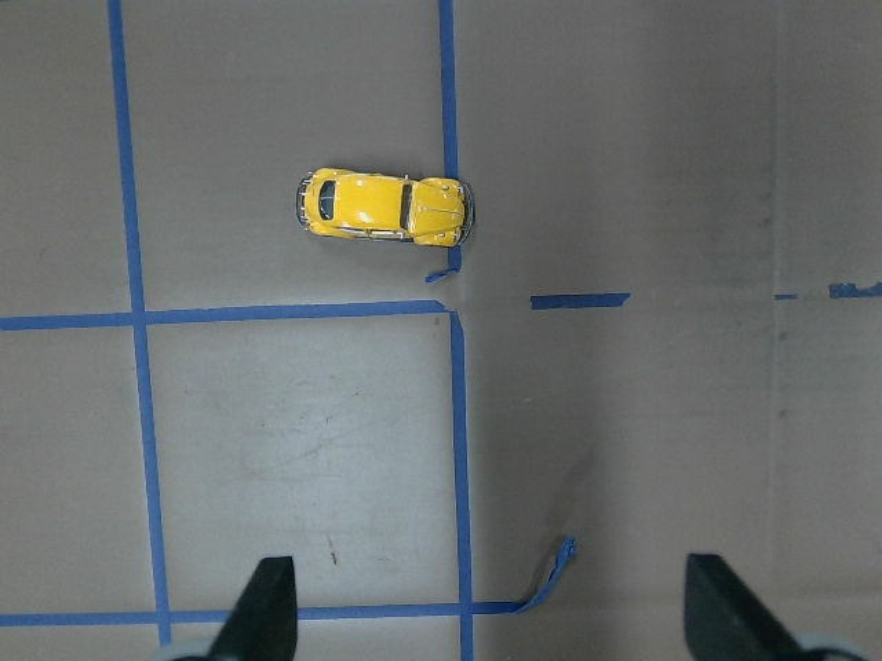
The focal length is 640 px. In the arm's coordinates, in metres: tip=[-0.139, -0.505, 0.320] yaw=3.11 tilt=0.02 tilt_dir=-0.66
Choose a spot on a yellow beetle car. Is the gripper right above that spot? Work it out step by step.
Yellow beetle car: at (341, 203)
Spot straight below the gripper: (467, 367)
Gap right in the image: about -0.087 m
Gap up in the image: about 0.120 m
Image right, in the arm's axes = (cos(yaw), sin(yaw)) = (cos(3.11), sin(3.11)) = (-1.000, 0.032)
Image up, in the arm's axes = (-sin(yaw), cos(yaw)) = (-0.032, -1.000)
Move = gap right * image right + gap up * image up = -0.087 * (-1.000, 0.032) + 0.120 * (-0.032, -1.000) = (0.083, -0.123) m
Goal = tip + move = (-0.139, -0.505) + (0.083, -0.123) = (-0.056, -0.628) m
Length of the move = sqrt(0.083^2 + (-0.123)^2) = 0.148 m
Lined up (within 0.02 m)? 0.148 >= 0.02, so no
